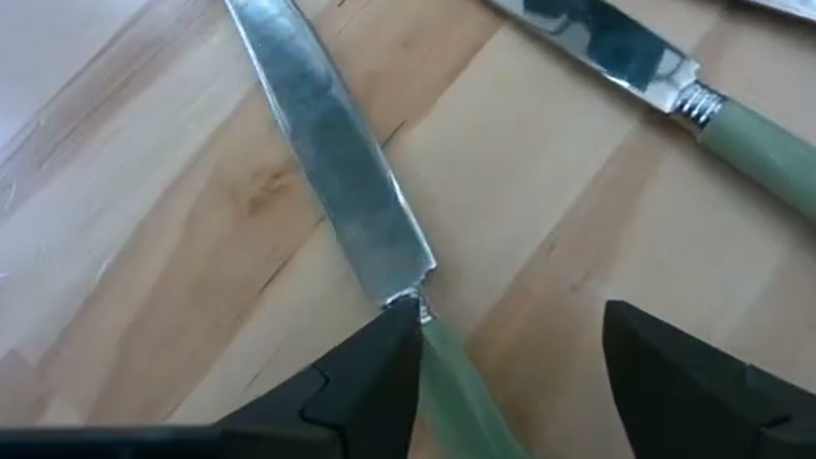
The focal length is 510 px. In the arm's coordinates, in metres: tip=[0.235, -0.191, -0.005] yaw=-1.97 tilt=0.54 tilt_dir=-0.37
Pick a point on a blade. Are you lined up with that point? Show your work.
Blade: pixel (329, 150)
Spot straight below the gripper: (512, 321)
Error right in the image ≈ -0.045 m
Error up in the image ≈ 0.042 m
Image right, in the arm's axes = (cos(yaw), sin(yaw)) = (cos(-1.97), sin(-1.97)) = (-0.389, -0.921)
Image up, in the arm's axes = (-sin(yaw), cos(yaw)) = (0.921, -0.389)
Move = error right × image right + error up × image up = -0.045 × (-0.389, -0.921) + 0.042 × (0.921, -0.389) = (0.056, 0.025) m
Goal = tip + move = (0.235, -0.191) + (0.056, 0.025) = (0.291, -0.166) m
Length of the move = √(0.056² + 0.025²) = 0.061 m
Lined up (within 0.02 m)? 0.061 ≥ 0.02, so no
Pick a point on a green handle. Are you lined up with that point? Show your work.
Green handle: pixel (466, 407)
Spot straight below the gripper: (512, 321)
Error right in the image ≈ -0.011 m
Error up in the image ≈ -0.018 m
Image right, in the arm's axes = (cos(yaw), sin(yaw)) = (cos(-1.97), sin(-1.97)) = (-0.389, -0.921)
Image up, in the arm's axes = (-sin(yaw), cos(yaw)) = (0.921, -0.389)
Move = error right × image right + error up × image up = -0.011 × (-0.389, -0.921) + (-0.018) × (0.921, -0.389) = (-0.012, 0.017) m
Goal = tip + move = (0.235, -0.191) + (-0.012, 0.017) = (0.223, -0.174) m
Length of the move = √((-0.012)² + 0.017²) = 0.021 m
Lined up (within 0.02 m)? 0.021 ≥ 0.02, so no
